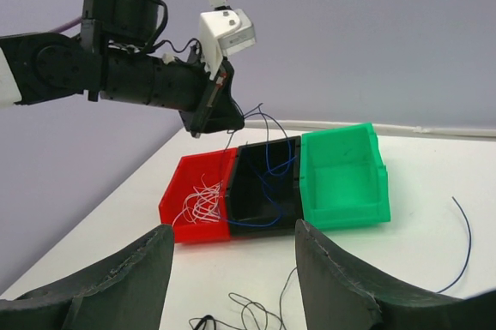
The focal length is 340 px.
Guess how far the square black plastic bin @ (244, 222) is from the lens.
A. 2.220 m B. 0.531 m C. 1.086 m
B.
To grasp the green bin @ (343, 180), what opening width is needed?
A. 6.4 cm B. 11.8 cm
B.
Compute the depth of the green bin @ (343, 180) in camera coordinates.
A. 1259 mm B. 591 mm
B.
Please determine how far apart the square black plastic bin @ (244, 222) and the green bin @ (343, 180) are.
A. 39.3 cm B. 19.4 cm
B.
